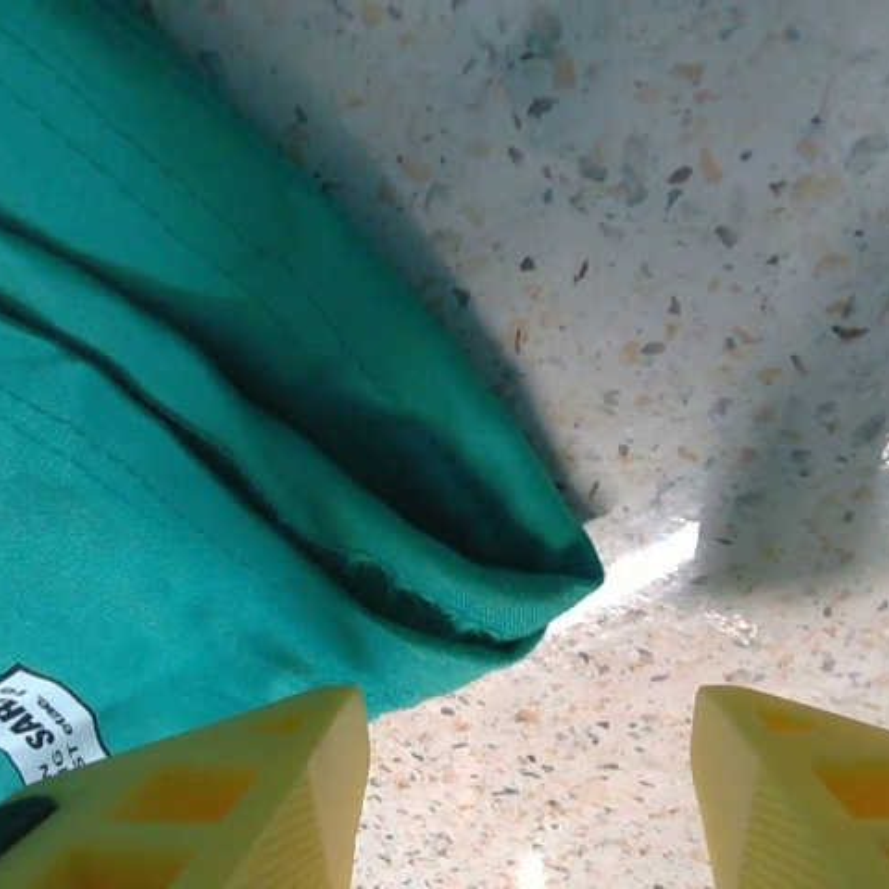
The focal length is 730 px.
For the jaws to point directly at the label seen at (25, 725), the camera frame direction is down.
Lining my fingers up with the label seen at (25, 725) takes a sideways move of 4 inches left.
